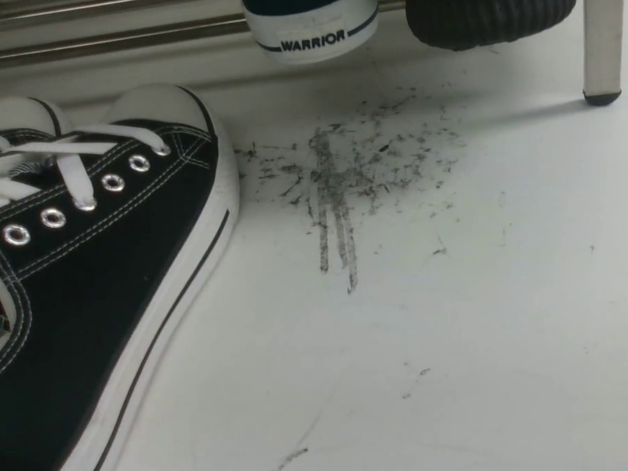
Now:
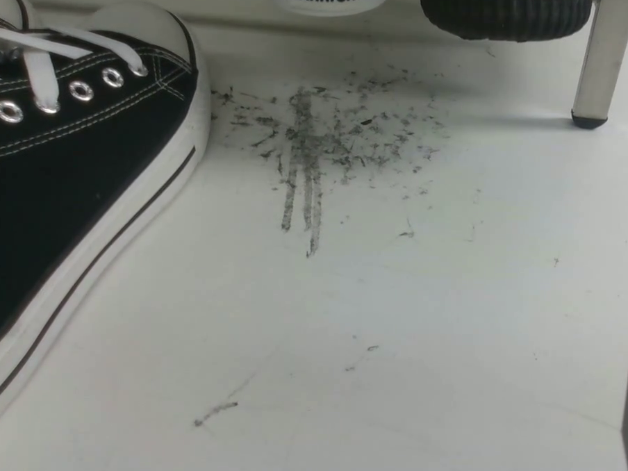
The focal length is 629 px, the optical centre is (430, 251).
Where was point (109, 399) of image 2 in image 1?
[191, 464]
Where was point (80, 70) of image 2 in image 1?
[108, 163]
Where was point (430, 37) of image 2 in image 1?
[431, 49]
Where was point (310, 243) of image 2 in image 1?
[349, 279]
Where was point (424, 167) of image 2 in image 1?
[446, 180]
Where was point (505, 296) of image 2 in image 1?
[546, 295]
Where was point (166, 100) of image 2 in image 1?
[192, 172]
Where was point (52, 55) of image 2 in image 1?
[82, 155]
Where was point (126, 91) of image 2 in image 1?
[153, 173]
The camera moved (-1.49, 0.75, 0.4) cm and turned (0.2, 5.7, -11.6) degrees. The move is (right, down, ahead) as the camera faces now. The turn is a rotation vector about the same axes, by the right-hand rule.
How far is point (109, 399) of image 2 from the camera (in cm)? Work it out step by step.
In image 1: (191, 464)
Lens distortion: small
Corrected for the turn = (191, 464) rotated by (-0.2, -5.7, 11.6) degrees = (75, 415)
Disparity in x = 75 − 109 = -34 px
Pixels from centre = 75 − 430 = -355 px
Depth = (focal length × move right − pixels from centre × move ahead) ÷ disparity = (629 × (-1.49) − (-355) × 0.4) ÷ (-34) = (-937.21 − (-142)) ÷ (-34) = -795.21 ÷ (-34) = 23.4 cm
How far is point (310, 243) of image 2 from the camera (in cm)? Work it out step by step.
In image 1: (349, 279)
Lens distortion: small
Corrected for the turn = (349, 279) rotated by (-0.2, -5.7, 11.6) degrees = (280, 258)
Disparity in x = 280 − 310 = -30 px
Pixels from centre = 280 − 430 = -150 px
Depth = (focal length × move right − pixels from centre × move ahead) ÷ disparity = (629 × (-1.49) − (-150) × 0.4) ÷ (-30) = (-937.21 − (-60)) ÷ (-30) = -877.21 ÷ (-30) = 29.2 cm
